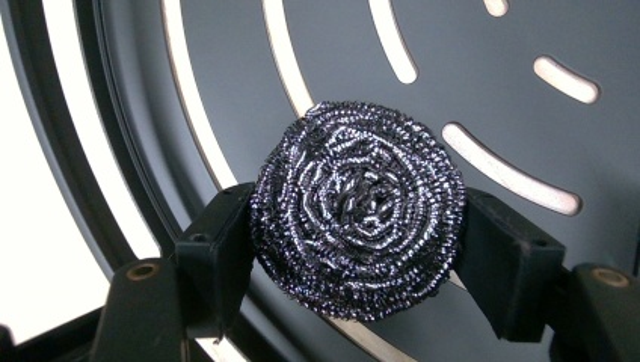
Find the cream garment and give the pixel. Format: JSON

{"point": null}

Checking: how far is the steel wool scourer near (356, 219) from my camera right now (cm)? Format: JSON

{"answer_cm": 7.1}

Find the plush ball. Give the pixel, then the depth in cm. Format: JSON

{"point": null, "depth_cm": null}

